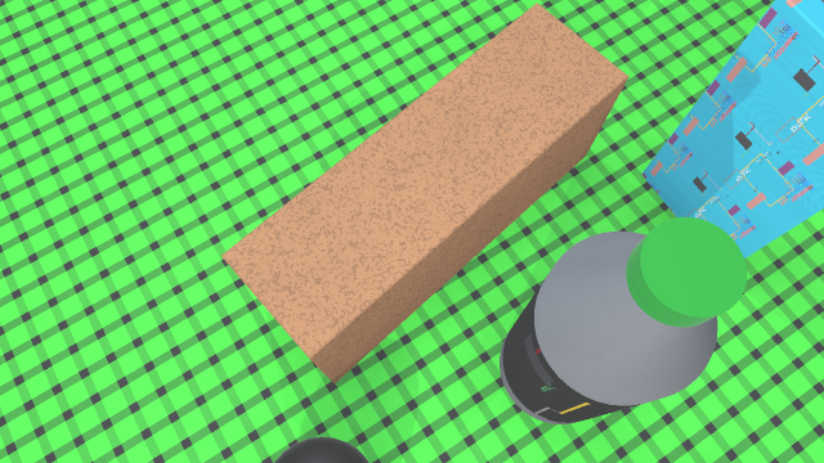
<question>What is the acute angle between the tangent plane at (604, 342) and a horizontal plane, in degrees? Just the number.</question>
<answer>63</answer>
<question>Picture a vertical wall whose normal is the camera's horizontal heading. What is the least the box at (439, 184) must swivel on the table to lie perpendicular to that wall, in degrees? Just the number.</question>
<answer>48</answer>
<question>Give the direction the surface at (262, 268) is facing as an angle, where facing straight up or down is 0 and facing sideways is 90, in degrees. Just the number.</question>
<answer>0</answer>
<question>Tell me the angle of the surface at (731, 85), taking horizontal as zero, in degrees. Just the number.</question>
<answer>90</answer>
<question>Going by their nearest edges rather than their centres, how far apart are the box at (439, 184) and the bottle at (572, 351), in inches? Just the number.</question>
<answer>1.8</answer>
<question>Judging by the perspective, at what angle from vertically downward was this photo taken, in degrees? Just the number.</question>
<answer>21</answer>
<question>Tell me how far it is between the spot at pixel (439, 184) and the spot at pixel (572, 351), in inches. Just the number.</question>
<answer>4.3</answer>
